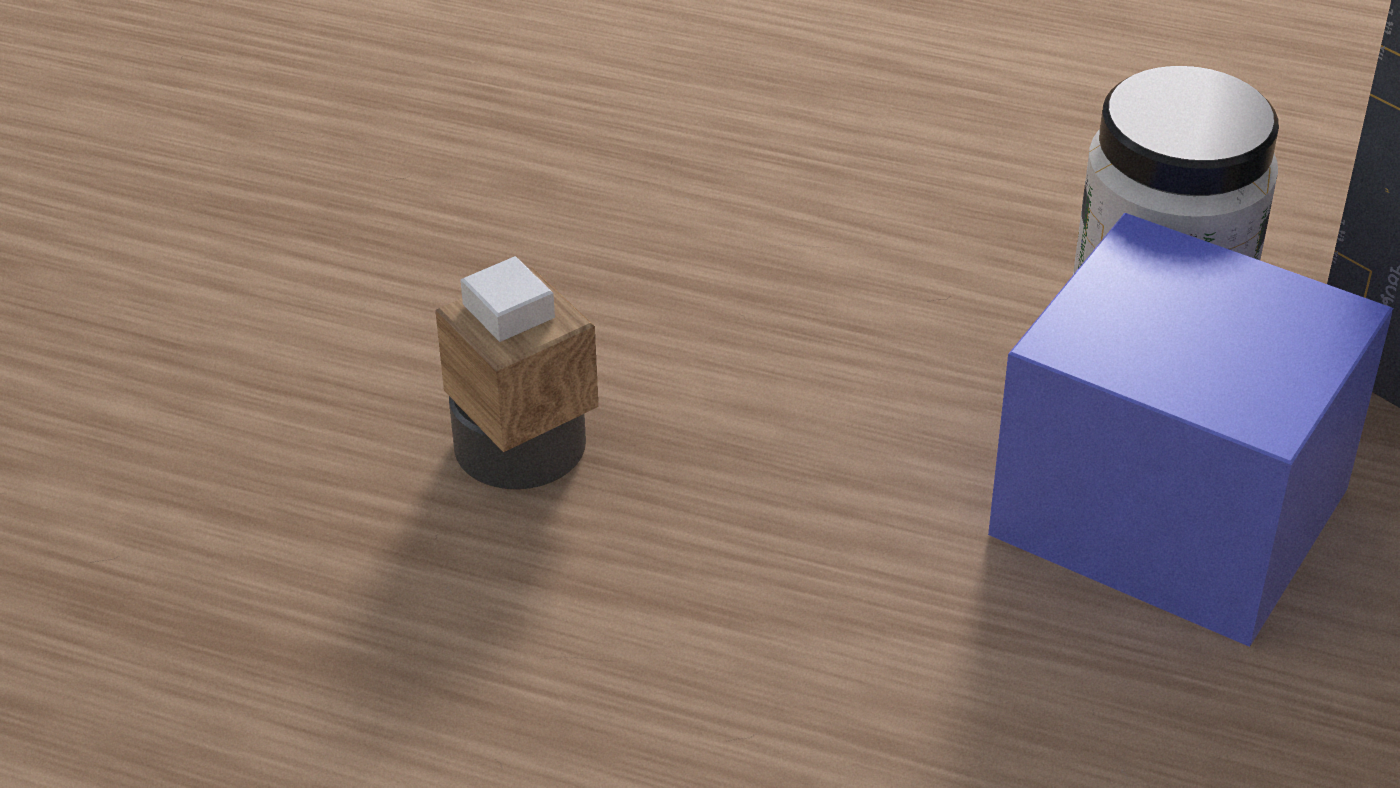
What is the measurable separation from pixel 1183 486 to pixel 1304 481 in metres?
0.038

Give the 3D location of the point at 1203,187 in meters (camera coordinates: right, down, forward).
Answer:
(0.168, -0.069, 0.772)

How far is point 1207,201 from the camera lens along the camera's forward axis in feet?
2.549

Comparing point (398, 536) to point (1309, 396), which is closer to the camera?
point (1309, 396)

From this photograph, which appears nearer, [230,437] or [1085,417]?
[1085,417]

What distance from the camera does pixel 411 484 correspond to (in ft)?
2.633

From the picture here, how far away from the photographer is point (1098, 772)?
0.707m

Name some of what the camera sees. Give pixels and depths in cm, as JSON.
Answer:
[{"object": "box", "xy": [1184, 423], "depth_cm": 70.3}]

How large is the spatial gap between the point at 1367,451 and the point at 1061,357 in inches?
6.01

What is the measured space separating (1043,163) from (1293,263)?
11.1 centimetres

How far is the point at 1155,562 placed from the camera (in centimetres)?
74.5

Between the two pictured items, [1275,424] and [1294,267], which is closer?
[1275,424]

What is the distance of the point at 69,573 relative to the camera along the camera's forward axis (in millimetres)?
772

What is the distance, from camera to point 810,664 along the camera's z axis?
29.14 inches

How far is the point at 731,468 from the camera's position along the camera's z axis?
31.80 inches

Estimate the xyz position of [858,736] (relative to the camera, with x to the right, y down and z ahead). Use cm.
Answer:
(4.9, 10.6, 71.8)

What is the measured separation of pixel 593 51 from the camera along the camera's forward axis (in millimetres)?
1002

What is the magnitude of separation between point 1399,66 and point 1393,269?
7.8 centimetres
